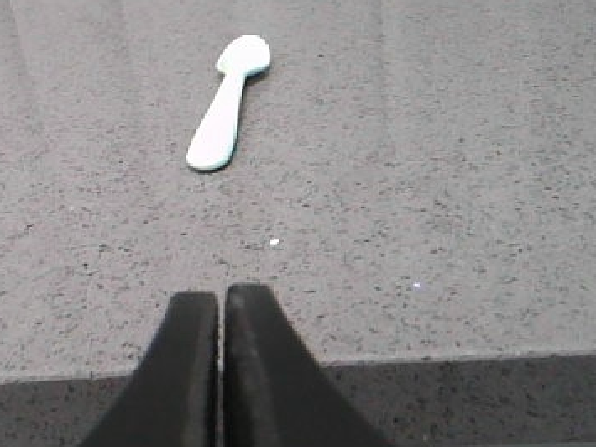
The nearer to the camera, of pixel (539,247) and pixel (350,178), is pixel (539,247).
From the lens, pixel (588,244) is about 33.1 centimetres away.
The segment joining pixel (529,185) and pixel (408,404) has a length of 12.6 centimetres.
